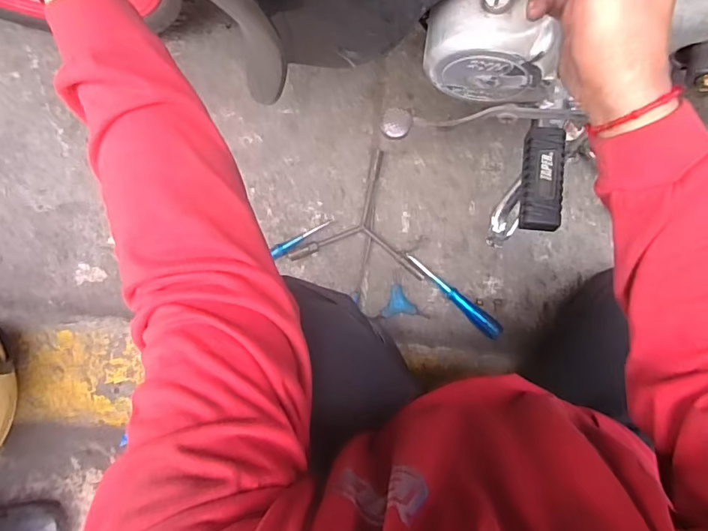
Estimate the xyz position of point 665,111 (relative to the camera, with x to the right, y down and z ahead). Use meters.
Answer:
(0.186, -0.092, 0.298)

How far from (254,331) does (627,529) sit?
0.783 ft

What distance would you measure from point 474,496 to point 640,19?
11.87 inches

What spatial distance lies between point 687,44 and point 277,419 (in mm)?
507

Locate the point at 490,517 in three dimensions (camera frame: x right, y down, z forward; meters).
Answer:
(0.080, 0.148, 0.293)

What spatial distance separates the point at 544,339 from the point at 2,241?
0.929 metres

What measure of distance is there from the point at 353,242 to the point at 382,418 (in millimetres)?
420

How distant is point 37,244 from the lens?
877mm

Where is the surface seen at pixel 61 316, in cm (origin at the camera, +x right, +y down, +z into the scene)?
(-49.7, 8.6, 84.6)

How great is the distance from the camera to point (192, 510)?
0.248 meters

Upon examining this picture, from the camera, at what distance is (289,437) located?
30.3cm

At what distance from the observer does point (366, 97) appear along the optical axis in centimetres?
84.9

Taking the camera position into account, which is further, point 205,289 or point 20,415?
point 20,415

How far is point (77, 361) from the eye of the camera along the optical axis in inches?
33.58

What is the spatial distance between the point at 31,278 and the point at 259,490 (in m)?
0.800

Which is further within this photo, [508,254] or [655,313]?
[508,254]

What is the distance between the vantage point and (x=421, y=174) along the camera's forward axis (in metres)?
0.837

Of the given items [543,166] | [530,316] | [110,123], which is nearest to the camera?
[110,123]

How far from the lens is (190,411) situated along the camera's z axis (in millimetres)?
283

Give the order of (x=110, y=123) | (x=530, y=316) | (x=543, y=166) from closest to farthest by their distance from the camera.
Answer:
(x=110, y=123) < (x=543, y=166) < (x=530, y=316)

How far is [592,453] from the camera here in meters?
0.349

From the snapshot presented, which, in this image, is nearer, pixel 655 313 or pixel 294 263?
pixel 655 313

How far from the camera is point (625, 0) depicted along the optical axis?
0.911ft
